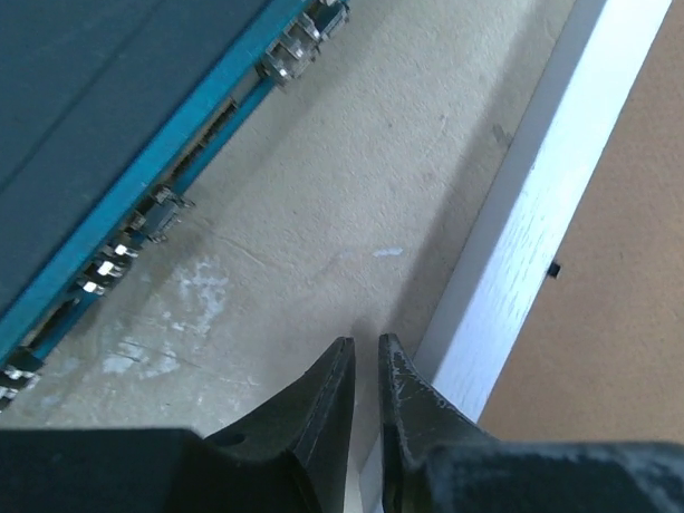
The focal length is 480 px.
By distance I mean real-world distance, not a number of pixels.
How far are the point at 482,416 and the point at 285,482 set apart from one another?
129 millimetres

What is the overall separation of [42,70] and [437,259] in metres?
0.112

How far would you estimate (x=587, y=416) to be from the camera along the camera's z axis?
0.163m

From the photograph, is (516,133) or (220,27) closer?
(220,27)

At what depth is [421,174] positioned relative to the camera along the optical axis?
15.3 cm

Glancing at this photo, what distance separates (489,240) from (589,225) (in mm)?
42

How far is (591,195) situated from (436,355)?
0.251ft

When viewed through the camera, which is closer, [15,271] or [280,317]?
[15,271]

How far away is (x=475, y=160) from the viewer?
153 millimetres

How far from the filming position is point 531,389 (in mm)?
161

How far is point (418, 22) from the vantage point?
0.148 m

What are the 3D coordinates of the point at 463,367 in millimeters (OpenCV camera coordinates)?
(38, 34, 143)

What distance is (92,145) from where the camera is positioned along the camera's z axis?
0.345 feet

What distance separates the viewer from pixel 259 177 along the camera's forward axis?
150 mm

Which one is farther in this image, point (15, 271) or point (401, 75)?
point (401, 75)

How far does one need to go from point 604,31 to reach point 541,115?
1.18 inches

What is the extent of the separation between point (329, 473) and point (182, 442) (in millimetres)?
58

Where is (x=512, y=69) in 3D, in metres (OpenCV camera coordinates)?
(0.055, -0.061, 0.151)

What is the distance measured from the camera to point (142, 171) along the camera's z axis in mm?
107

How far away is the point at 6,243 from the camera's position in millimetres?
107

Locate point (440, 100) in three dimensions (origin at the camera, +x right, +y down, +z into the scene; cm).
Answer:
(3.2, -4.9, 15.1)
